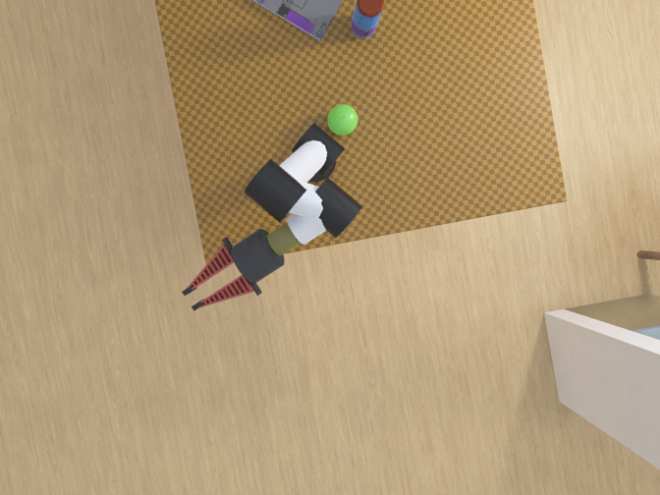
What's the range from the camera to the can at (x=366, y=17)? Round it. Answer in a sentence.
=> Seen from the camera, the can at (x=366, y=17) lies at a depth of 111 cm.
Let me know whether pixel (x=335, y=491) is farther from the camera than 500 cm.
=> No
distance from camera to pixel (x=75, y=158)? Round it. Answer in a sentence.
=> From the look of it, pixel (x=75, y=158) is 192 cm from the camera.
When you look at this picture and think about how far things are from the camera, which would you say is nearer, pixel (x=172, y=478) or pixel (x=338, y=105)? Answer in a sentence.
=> From the camera's viewpoint, the closer of pixel (x=172, y=478) and pixel (x=338, y=105) is pixel (x=338, y=105).
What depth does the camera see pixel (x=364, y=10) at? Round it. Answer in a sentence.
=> Pixel (x=364, y=10) sits 111 cm from the camera.
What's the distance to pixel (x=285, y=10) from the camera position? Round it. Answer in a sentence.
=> Seen from the camera, pixel (x=285, y=10) lies at a depth of 121 cm.
